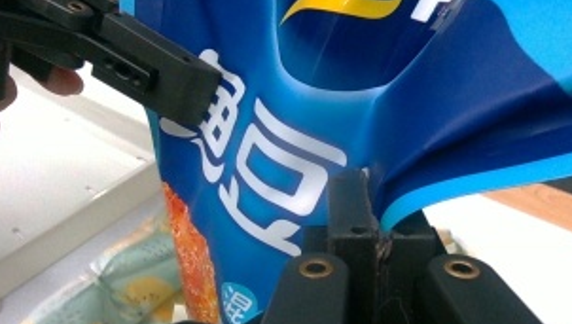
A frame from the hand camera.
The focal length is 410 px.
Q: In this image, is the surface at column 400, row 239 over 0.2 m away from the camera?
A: Nope
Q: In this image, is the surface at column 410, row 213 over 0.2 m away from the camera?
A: Nope
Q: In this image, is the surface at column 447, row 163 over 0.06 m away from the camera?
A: Yep
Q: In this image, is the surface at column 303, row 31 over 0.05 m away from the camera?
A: Yep
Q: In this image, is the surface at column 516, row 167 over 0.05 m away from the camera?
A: Yep
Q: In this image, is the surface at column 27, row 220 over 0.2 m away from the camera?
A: Yep
